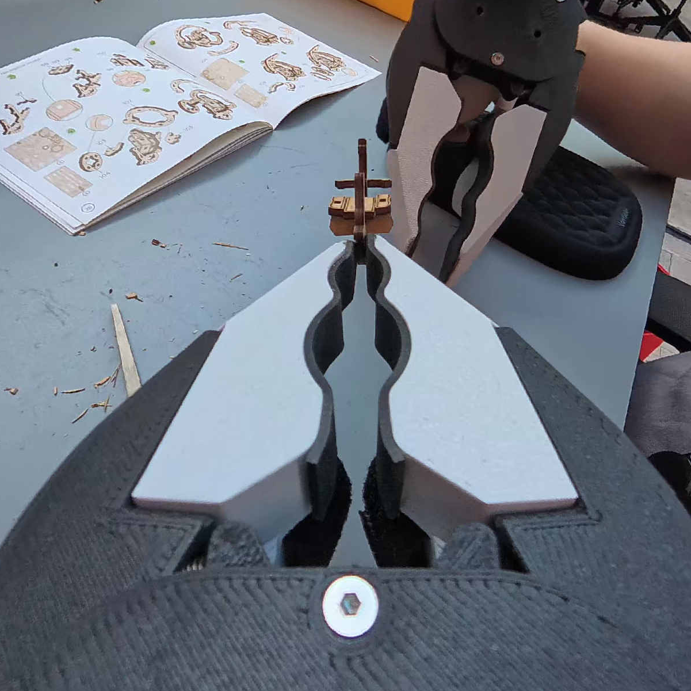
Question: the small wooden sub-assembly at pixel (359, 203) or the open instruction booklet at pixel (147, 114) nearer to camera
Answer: small wooden sub-assembly

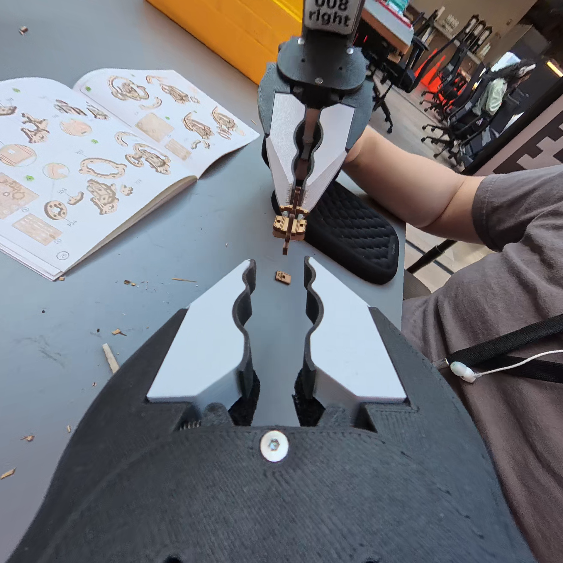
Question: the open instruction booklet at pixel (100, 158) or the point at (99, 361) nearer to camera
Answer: point at (99, 361)

